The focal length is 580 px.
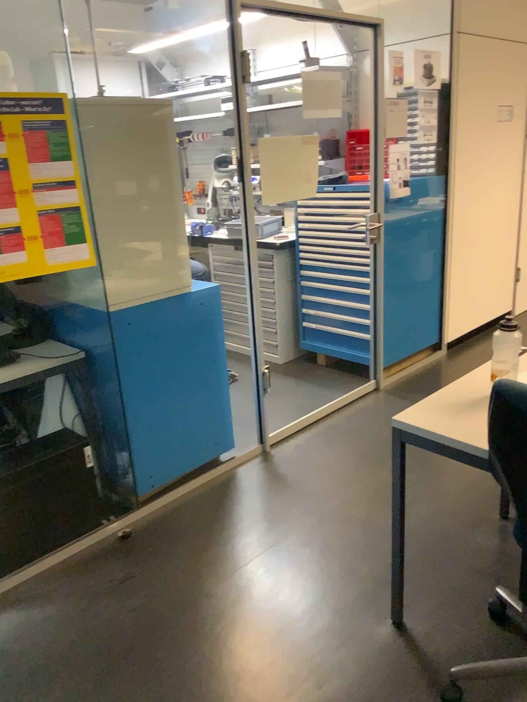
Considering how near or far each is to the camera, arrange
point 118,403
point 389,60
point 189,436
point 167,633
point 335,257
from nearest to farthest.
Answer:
point 167,633 → point 118,403 → point 189,436 → point 389,60 → point 335,257

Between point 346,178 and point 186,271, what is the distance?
80.9 inches

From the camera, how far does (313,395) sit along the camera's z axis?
12.1 ft

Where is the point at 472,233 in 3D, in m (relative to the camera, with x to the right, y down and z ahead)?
(1.54, -0.81, 4.27)

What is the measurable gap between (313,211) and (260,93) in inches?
42.1

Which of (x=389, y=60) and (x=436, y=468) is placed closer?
(x=436, y=468)

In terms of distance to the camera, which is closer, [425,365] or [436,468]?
[436,468]

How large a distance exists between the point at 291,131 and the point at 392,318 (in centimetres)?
146

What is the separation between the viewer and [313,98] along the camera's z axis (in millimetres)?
2895

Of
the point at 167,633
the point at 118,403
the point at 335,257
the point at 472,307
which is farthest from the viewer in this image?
the point at 472,307

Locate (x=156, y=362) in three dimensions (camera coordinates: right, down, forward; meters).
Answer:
(-0.46, 0.08, 2.53)

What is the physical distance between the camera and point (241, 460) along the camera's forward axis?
116 inches

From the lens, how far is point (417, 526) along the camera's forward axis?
235 cm

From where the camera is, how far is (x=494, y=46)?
4023 millimetres

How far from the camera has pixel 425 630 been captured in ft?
6.05

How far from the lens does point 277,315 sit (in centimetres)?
423

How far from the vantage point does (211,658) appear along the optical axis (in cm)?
180

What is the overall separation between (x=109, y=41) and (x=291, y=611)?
2.18 meters

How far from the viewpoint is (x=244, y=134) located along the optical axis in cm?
260

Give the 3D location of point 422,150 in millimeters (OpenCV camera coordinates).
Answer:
(1000, -1201, 3633)

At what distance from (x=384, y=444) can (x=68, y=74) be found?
87.7 inches

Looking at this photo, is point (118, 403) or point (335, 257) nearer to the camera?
point (118, 403)

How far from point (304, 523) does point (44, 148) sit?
1.74 metres
